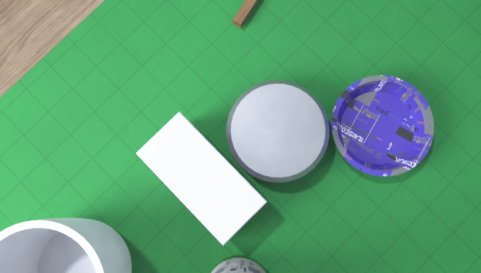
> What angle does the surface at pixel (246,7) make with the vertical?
About 89 deg.
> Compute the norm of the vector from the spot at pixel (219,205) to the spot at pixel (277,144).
About 6.9 centimetres.
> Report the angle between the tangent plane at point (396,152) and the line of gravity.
About 90 deg.
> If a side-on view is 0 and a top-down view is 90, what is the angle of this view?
About 83 deg.
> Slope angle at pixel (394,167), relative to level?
About 67 deg.
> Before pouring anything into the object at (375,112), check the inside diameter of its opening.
About 7.7 centimetres.
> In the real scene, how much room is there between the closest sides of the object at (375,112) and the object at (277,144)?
About 0.4 centimetres.
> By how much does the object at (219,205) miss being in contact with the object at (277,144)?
About 0.5 centimetres.
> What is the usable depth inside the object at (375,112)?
About 1.5 centimetres.
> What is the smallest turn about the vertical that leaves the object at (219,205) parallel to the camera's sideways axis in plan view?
About 46 deg.
